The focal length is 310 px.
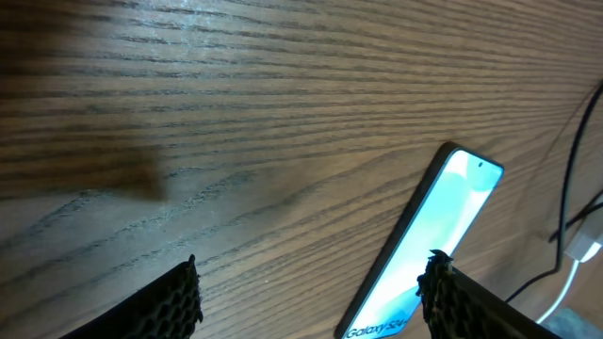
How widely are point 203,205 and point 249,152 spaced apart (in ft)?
0.087

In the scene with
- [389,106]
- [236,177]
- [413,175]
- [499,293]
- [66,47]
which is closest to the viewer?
[66,47]

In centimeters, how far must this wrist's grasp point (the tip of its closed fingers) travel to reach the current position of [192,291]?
3.2

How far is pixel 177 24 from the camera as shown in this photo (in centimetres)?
8.5

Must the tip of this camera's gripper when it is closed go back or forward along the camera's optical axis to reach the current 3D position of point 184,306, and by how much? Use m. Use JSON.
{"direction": "back", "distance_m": 0.020}

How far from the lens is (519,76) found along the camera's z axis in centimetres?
18.5

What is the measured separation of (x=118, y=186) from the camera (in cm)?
9.7

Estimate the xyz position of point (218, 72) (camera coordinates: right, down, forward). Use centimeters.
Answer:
(-2.7, -3.1, 9.6)

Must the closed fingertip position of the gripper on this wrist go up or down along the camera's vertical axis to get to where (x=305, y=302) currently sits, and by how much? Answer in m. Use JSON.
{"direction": "down", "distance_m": 0.044}

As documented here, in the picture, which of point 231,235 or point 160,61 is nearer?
point 160,61

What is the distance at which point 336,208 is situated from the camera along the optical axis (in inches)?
6.09

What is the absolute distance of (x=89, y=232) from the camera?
9.8cm

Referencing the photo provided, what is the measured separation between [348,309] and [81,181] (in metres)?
0.177

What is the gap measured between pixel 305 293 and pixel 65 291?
0.371ft

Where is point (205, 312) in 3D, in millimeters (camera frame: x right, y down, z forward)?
(-45, 66, 141)

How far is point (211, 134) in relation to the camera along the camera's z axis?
104 mm

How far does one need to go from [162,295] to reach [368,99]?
0.106 meters

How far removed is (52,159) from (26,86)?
20 mm

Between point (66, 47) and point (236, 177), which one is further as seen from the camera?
point (236, 177)

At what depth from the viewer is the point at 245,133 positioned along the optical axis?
0.110 meters

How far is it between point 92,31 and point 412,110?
13.0 centimetres

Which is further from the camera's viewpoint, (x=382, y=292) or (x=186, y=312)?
(x=382, y=292)

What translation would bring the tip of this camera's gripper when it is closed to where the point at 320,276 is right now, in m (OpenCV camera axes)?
(0.011, 0.027, 0.079)

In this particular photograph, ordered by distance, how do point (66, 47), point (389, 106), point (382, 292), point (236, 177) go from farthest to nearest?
point (382, 292) > point (389, 106) > point (236, 177) > point (66, 47)

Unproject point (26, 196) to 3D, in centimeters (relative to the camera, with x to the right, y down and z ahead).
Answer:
(-7.8, 0.7, 8.5)

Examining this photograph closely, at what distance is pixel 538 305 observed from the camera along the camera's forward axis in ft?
1.934

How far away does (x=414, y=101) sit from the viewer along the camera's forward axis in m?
0.148
